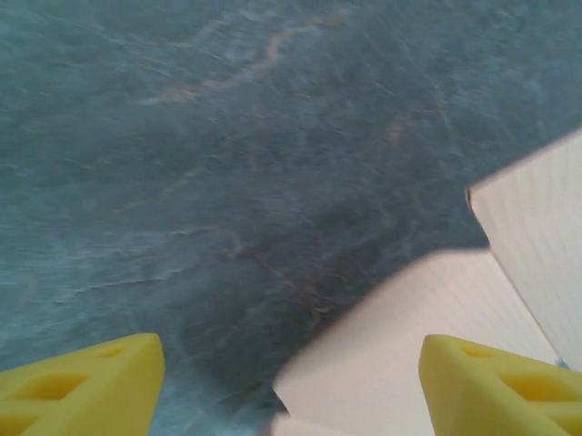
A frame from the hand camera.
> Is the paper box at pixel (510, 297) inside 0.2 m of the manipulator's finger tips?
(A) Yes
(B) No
(A) Yes
